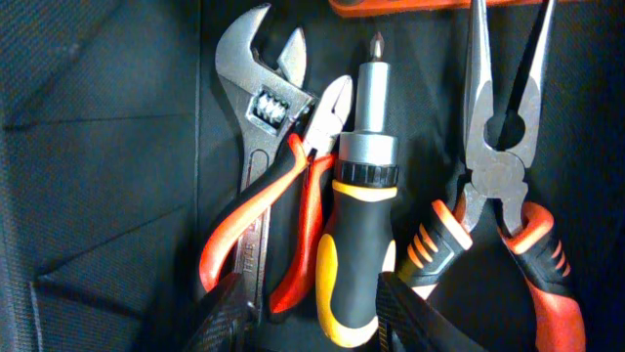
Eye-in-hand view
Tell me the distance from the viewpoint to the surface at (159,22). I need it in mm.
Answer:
112 millimeters
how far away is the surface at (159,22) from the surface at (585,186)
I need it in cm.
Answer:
16.8 centimeters
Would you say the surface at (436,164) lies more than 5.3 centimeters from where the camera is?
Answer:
yes
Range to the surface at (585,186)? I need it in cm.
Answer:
11.8 centimeters
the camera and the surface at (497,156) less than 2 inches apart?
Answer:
no
